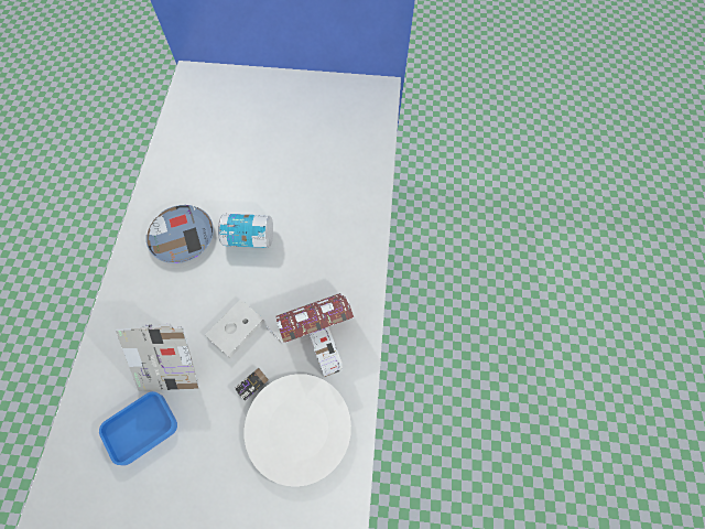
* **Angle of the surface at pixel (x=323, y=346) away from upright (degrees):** 90°
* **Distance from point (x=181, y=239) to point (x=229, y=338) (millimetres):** 281 millimeters
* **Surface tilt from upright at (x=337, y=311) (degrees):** 60°
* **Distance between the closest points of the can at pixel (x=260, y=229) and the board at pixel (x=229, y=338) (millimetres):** 123 millimeters
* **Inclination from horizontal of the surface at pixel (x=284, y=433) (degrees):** 0°
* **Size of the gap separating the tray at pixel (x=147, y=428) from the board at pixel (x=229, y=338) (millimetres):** 140 millimeters
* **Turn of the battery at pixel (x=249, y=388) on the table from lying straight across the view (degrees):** 43°
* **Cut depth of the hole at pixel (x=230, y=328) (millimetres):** 8 millimeters
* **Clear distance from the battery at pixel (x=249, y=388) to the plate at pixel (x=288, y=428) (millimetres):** 7 millimeters
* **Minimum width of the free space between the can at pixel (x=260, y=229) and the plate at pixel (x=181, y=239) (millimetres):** 26 millimeters
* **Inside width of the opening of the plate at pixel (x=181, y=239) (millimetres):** 150 millimeters
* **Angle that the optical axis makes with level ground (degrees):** 65°
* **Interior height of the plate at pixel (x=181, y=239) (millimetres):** 14 millimeters
